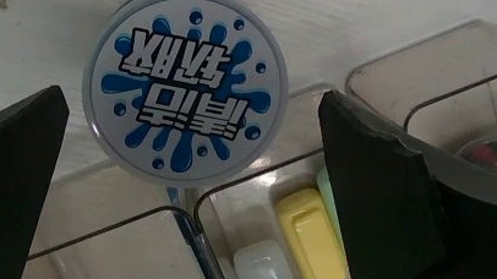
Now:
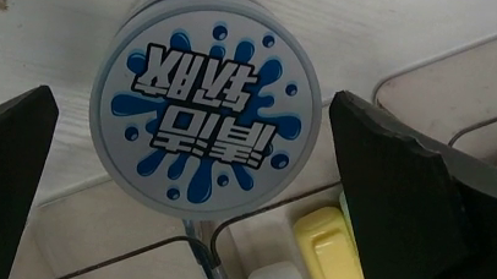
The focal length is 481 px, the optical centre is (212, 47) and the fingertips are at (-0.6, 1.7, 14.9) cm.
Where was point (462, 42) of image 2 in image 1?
[425, 32]
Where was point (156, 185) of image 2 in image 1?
[142, 156]
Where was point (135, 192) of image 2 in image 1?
[124, 163]
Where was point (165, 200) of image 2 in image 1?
[151, 169]
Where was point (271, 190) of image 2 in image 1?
[245, 159]
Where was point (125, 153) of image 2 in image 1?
[114, 127]
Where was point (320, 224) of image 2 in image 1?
[299, 204]
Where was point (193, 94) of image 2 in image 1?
[173, 73]
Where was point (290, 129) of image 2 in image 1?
[261, 103]
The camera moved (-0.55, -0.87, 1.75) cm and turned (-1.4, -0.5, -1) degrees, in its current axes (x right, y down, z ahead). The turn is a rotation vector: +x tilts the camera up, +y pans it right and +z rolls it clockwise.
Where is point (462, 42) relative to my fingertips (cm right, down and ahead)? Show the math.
In image 1: (425, 32)
Lens distortion: small
With the camera's turn undone = (425, 32) rotated by (1.4, 0.5, 1) degrees = (431, 24)
Parallax in x = 431 − 462 = -31 px
Pixels from centre = 431 − 212 = 219 px
Depth = (focal length × move right − pixels from centre × move ahead) ÷ parallax = (481 × (-0.55) − 219 × 1.75) ÷ (-31) = (-264.55 − 383.25) ÷ (-31) = -647.8 ÷ (-31) = 20.9 cm
Right of the camera = (x − centre x) × depth ÷ focal length = (462 − 212) × 20.9 ÷ 481 = 10.9 cm
Down from the camera = (y − centre y) × depth ÷ focal length = (42 − 47) × 20.9 ÷ 481 = -0.2 cm
Offset = (right, down, depth) − fingertips = (10.9, -0.2, 20.9) − (-0.6, 1.7, 14.9) = (11.5, -1.9, 6.0) cm
Would closing now pinch that exact spot? no
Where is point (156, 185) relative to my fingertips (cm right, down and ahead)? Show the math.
In image 1: (142, 156)
Lens distortion: small
With the camera's turn undone = (142, 156) rotated by (1.4, 0.5, 1) degrees = (145, 142)
Parallax in y = 142 − 185 = -43 px
Pixels from centre = 142 − 47 = 95 px
Depth = (focal length × move down − pixels from centre × move ahead) ÷ parallax = (481 × (-0.87) − 95 × 1.75) ÷ (-43) = (-418.47 − 166.25) ÷ (-43) = -584.72 ÷ (-43) = 13.6 cm
Right of the camera = (x − centre x) × depth ÷ focal length = (156 − 212) × 13.6 ÷ 481 = -1.6 cm
Down from the camera = (y − centre y) × depth ÷ focal length = (185 − 47) × 13.6 ÷ 481 = 3.9 cm
Offset = (right, down, depth) − fingertips = (-1.6, 3.9, 13.6) − (-0.6, 1.7, 14.9) = (-1.0, 2.2, -1.3) cm
Would closing now pinch that exact spot? maybe
